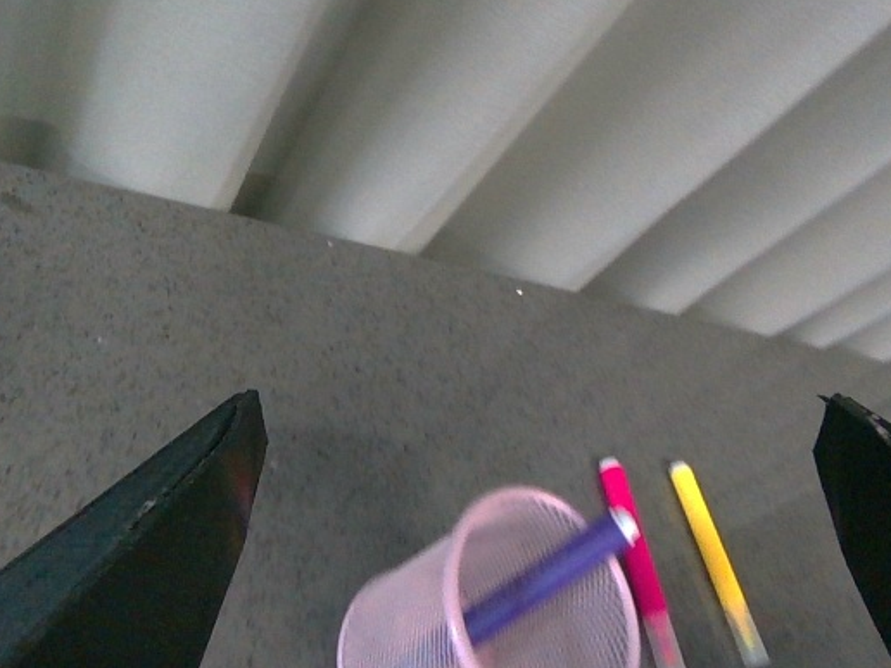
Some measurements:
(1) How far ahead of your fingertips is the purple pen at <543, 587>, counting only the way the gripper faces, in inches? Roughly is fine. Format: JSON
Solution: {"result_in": 4}
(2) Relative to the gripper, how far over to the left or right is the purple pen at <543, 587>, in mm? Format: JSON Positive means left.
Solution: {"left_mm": -20}
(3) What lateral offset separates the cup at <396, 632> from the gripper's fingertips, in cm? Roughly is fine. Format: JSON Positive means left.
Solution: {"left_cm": 4}
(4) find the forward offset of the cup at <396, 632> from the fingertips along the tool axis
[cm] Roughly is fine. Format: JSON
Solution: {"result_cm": 8}
